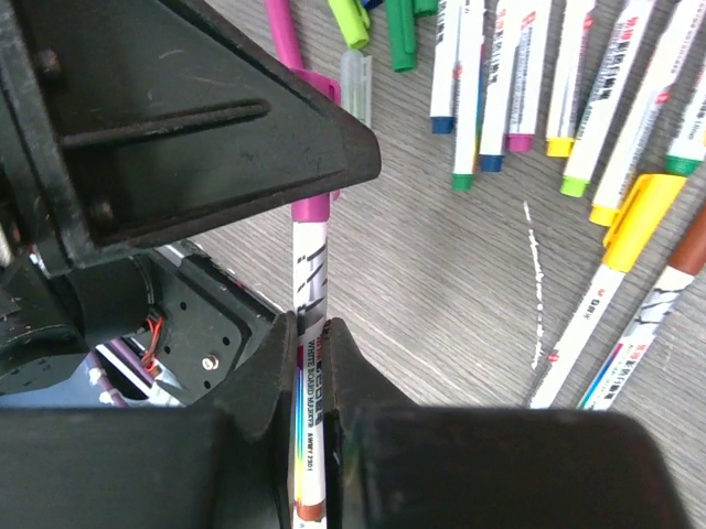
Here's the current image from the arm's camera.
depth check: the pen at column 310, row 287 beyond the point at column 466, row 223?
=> no
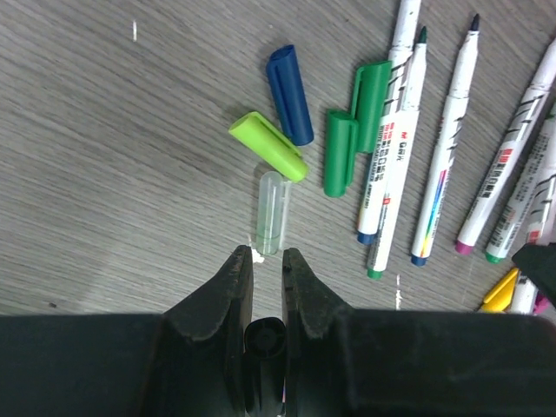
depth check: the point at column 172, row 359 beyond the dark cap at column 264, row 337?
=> no
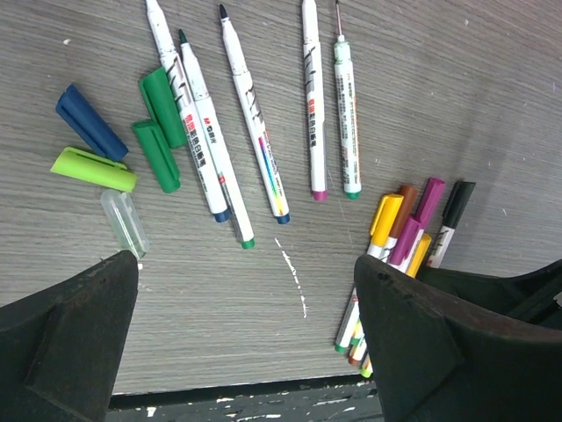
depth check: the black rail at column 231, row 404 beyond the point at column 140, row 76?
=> yes
